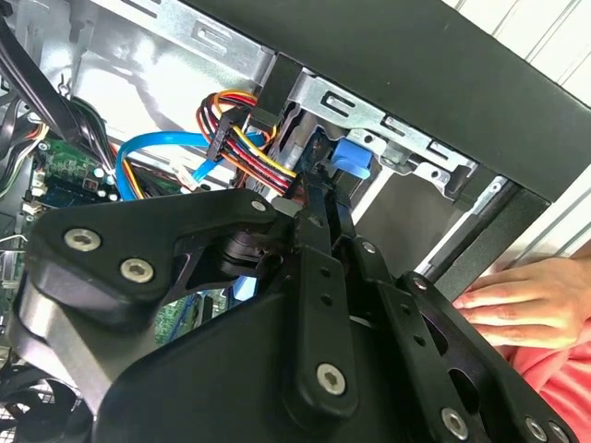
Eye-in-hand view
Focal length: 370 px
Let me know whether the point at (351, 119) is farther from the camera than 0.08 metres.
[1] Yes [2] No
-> [1] Yes
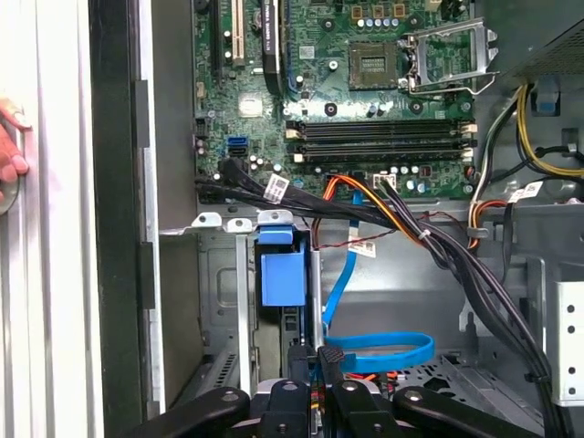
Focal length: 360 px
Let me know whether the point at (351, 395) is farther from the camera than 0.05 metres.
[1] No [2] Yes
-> [2] Yes
